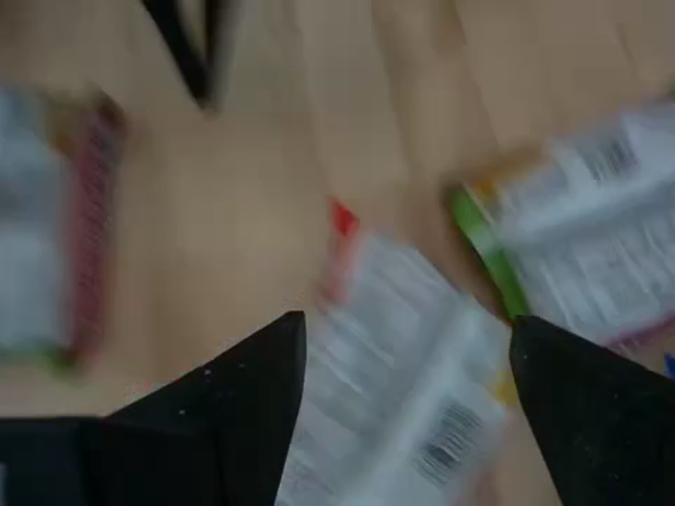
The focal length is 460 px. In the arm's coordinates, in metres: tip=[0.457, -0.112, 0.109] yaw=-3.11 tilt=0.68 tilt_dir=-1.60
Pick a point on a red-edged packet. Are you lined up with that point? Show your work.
Red-edged packet: pixel (405, 401)
Spot straight below the gripper: (386, 374)
Gap right in the picture ≈ 0.009 m
Gap up in the picture ≈ -0.012 m
Picture right, in the arm's axes = (cos(yaw), sin(yaw)) = (cos(-3.11), sin(-3.11)) = (-1.000, -0.032)
Picture up, in the arm's axes = (-sin(yaw), cos(yaw)) = (0.032, -1.000)
Move = gap right × picture right + gap up × picture up = 0.009 × (-1.000, -0.032) + (-0.012) × (0.032, -1.000) = (-0.009, 0.012) m
Goal = tip + move = (0.457, -0.112) + (-0.009, 0.012) = (0.448, -0.100) m
Length of the move = √((-0.009)² + 0.012²) = 0.015 m
Lined up (within 0.02 m)? 0.015 < 0.02, so yes
